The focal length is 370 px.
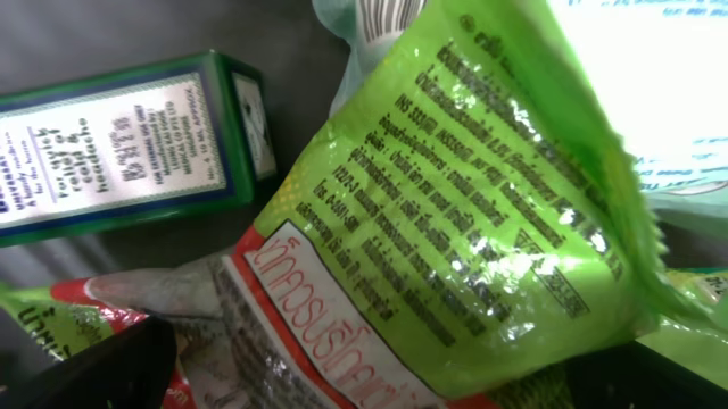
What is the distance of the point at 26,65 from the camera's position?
101 mm

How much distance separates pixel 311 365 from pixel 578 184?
0.058m

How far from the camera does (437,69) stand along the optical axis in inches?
2.65

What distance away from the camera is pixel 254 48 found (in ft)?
0.328

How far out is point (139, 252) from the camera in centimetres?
11.0

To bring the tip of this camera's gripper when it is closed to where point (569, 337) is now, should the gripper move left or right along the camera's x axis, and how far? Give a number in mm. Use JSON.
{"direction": "right", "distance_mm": 37}

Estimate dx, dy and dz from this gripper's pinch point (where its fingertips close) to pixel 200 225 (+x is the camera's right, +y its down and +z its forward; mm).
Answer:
(-47, -28, 12)

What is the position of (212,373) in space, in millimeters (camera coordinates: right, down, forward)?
(-33, 37, 80)

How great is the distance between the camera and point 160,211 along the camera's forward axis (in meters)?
0.078

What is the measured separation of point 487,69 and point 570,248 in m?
0.034

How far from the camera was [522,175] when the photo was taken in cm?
6.5

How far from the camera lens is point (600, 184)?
64mm

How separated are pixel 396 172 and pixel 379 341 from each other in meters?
0.031

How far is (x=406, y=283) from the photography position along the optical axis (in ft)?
0.215

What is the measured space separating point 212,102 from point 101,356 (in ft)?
0.168

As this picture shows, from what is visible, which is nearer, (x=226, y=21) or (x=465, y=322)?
(x=465, y=322)

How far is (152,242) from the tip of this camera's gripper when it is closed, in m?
0.068

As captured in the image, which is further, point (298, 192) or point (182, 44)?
point (182, 44)

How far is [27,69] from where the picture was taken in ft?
0.331

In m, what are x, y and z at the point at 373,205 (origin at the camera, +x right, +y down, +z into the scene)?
(0.002, 0.000, 0.068)

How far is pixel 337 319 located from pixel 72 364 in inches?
1.86

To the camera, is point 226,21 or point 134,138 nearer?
point 134,138

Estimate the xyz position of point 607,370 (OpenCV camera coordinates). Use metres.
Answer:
(0.048, 0.033, 0.072)
